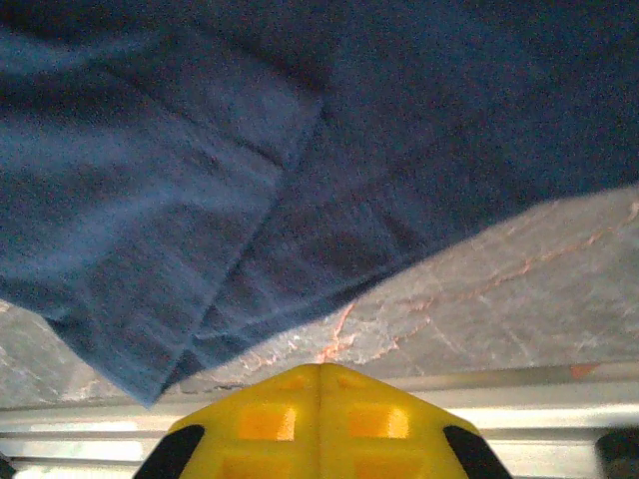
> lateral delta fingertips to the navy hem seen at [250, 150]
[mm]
Left by 20 mm.
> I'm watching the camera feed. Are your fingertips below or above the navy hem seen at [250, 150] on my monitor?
Below.
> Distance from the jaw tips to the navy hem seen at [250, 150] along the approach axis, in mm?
37 mm.
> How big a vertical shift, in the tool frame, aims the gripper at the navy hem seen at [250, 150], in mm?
Up by 47 mm.
